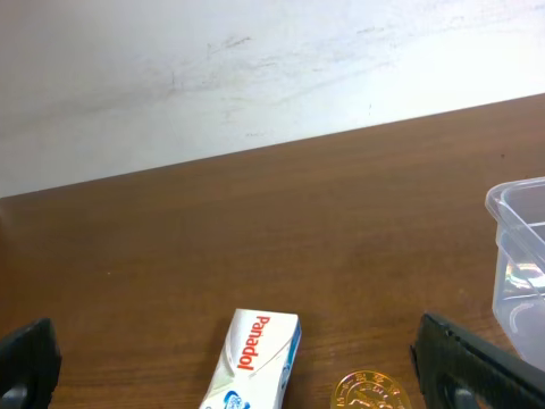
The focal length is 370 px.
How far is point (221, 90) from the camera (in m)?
0.582
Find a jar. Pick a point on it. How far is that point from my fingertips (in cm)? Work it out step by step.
Where the fingertips would meet: pixel (236, 335), depth ≈ 9.5 cm
Jar: pixel (370, 391), depth ≈ 19.0 cm
Forward = object depth - fingertip depth = 19.0 - 9.5 = 9.5 cm
Right of the fingertips ≈ 6.9 cm
Down from the fingertips ≈ 6.3 cm
Straight-line distance = √(forward² + right² + down²) = √(9.5² + 6.9² + 6.3²) = 13.3 cm
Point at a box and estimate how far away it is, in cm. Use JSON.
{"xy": [253, 362], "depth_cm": 24.2}
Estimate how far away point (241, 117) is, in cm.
60.4
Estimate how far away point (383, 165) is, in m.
0.485
